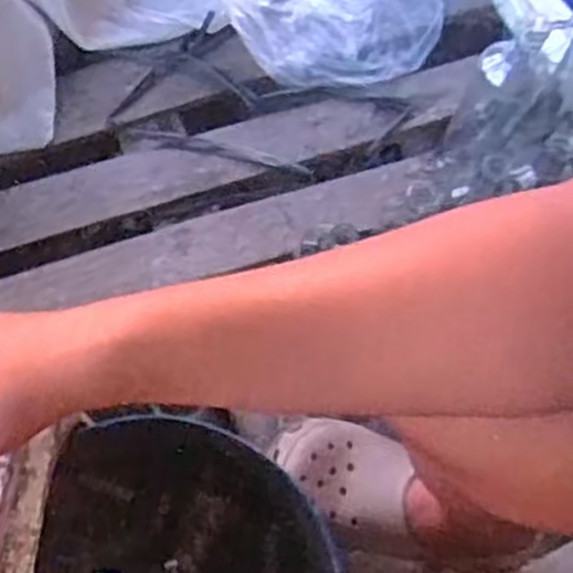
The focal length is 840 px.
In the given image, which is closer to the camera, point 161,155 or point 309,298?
point 309,298

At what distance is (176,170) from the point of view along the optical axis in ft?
3.42

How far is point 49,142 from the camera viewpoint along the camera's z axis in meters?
1.02

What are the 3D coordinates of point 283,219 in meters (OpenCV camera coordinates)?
(-0.004, -0.083, 1.022)

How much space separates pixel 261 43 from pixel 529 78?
0.35m

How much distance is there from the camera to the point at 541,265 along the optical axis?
0.39 metres

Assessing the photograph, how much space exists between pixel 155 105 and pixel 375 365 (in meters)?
0.75

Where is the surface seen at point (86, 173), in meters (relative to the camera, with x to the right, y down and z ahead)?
(-0.250, -0.140, 1.028)

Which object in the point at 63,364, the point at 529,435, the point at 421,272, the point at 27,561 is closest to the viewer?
the point at 63,364

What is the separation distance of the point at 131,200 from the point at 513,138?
1.490 feet

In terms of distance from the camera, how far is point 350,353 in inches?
15.04

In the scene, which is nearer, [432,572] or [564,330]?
[564,330]

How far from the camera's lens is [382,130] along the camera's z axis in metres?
1.08

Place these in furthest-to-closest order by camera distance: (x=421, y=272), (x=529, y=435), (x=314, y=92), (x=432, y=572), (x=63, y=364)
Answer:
1. (x=314, y=92)
2. (x=432, y=572)
3. (x=529, y=435)
4. (x=421, y=272)
5. (x=63, y=364)

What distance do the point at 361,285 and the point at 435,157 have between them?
28.39 inches

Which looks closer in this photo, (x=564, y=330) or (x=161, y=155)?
(x=564, y=330)

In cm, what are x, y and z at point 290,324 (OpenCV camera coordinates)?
(0.1, 1.5, 37.3)

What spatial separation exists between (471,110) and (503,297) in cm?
73.6

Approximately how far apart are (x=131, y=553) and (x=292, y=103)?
58.6cm

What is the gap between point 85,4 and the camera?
3.502 ft

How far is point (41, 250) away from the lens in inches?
39.17

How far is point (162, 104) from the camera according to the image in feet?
3.48

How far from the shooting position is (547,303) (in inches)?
15.22
